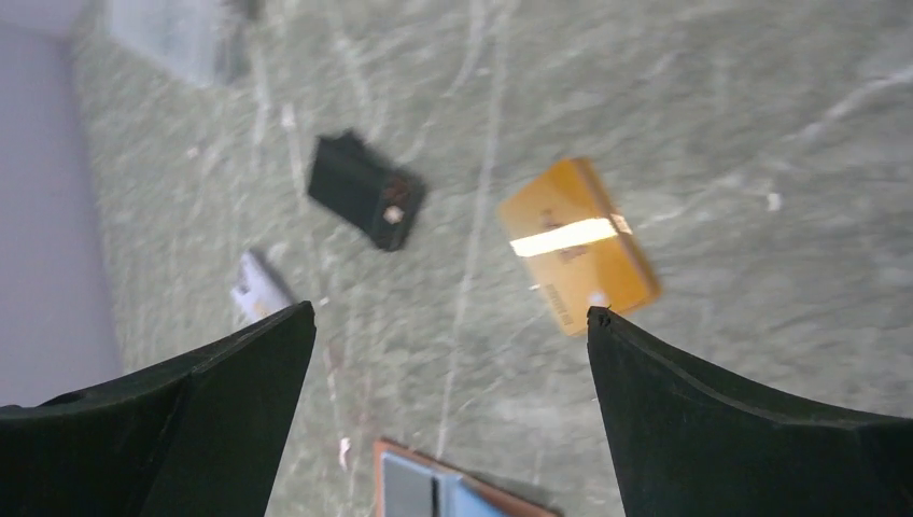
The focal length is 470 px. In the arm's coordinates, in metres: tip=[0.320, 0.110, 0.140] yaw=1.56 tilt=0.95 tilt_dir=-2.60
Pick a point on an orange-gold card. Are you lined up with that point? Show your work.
Orange-gold card: pixel (575, 246)
Where the gripper would land if it went straight down: (594, 270)
Offset right in the image ≈ -0.011 m
Offset up in the image ≈ 0.013 m
Image right, in the arm's axes = (cos(yaw), sin(yaw)) = (cos(1.56), sin(1.56)) = (0.011, 1.000)
Image up, in the arm's axes = (-sin(yaw), cos(yaw)) = (-1.000, 0.011)
Move = offset right × image right + offset up × image up = -0.011 × (0.011, 1.000) + 0.013 × (-1.000, 0.011) = (-0.013, -0.011) m
New position = tip + move = (0.320, 0.110) + (-0.013, -0.011) = (0.307, 0.099) m
Distance to move = √((-0.013)² + (-0.011)²) = 0.017 m
Lined up (within 0.02 m)? 0.017 < 0.02, so yes
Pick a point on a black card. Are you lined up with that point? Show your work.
Black card: pixel (366, 191)
Where the gripper would land if it went straight down: (594, 270)
Offset right in the image ≈ -0.173 m
Offset up in the image ≈ 0.045 m
Image right, in the arm's axes = (cos(yaw), sin(yaw)) = (cos(1.56), sin(1.56)) = (0.011, 1.000)
Image up, in the arm's axes = (-sin(yaw), cos(yaw)) = (-1.000, 0.011)
Move = offset right × image right + offset up × image up = -0.173 × (0.011, 1.000) + 0.045 × (-1.000, 0.011) = (-0.047, -0.173) m
New position = tip + move = (0.320, 0.110) + (-0.047, -0.173) = (0.273, -0.063) m
Distance to move = √((-0.047)² + (-0.173)²) = 0.179 m
Lined up (within 0.02 m)? 0.179 ≥ 0.02, so no
